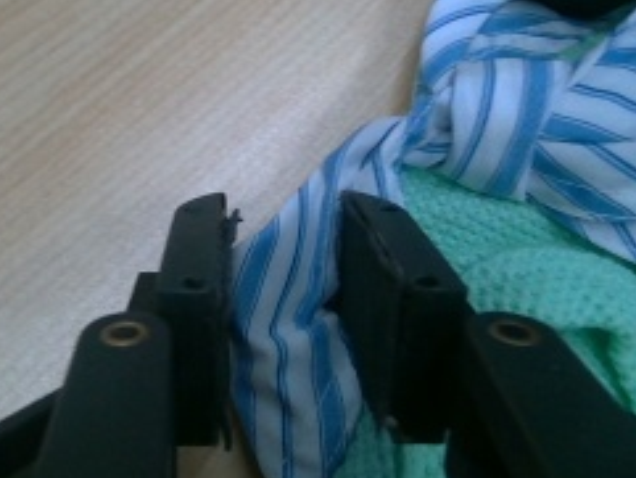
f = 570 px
Operator: Tell me the distance between the camera and point <370, 43>.
A: 220 millimetres
B: 369 millimetres
C: 131 millimetres
Robot: C
Operator: How much distance separates the camera from point <30, 257>?
A: 145 millimetres
B: 103 millimetres
C: 73 millimetres
D: 204 millimetres
Robot: B
Operator: When you look at this picture and think about how far things are from the camera, which would you say is nearer, point <249, 305> or point <40, 11>?
A: point <249, 305>
B: point <40, 11>
Robot: A
